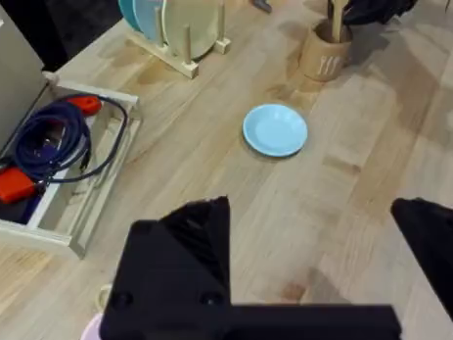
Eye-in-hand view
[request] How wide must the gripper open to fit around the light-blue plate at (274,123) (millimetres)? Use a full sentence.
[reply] Measured across, the light-blue plate at (274,123) comes to 78 millimetres.
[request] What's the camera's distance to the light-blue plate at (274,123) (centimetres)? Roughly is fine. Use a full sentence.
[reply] The light-blue plate at (274,123) sits 45 centimetres from the camera.
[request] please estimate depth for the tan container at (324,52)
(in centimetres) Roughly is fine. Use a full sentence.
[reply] The tan container at (324,52) has a depth from the camera of 46 centimetres.
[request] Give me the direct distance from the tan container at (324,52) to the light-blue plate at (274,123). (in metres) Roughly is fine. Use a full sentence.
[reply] The direct distance between the tan container at (324,52) and the light-blue plate at (274,123) works out to 0.12 metres.
